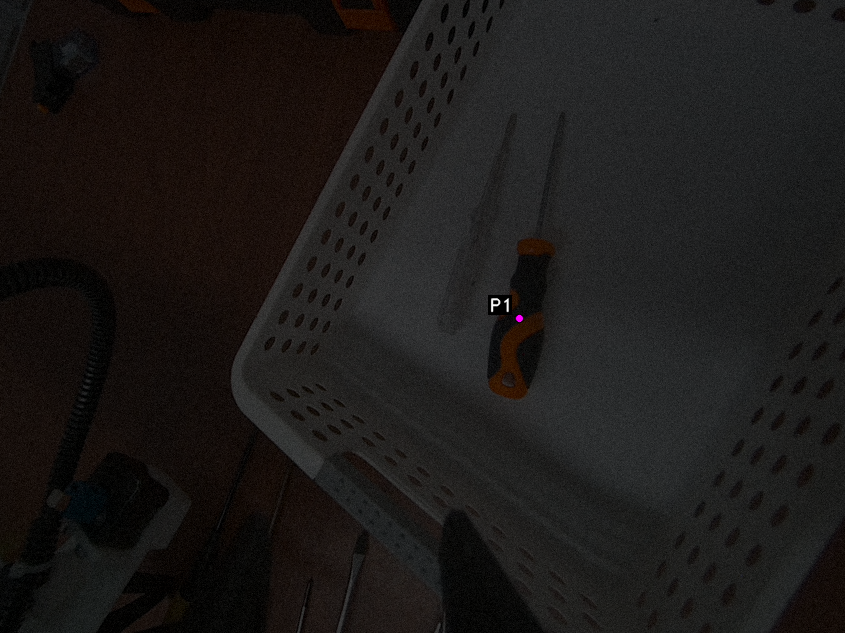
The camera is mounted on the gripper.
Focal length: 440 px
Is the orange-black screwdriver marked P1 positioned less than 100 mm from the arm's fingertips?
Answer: No
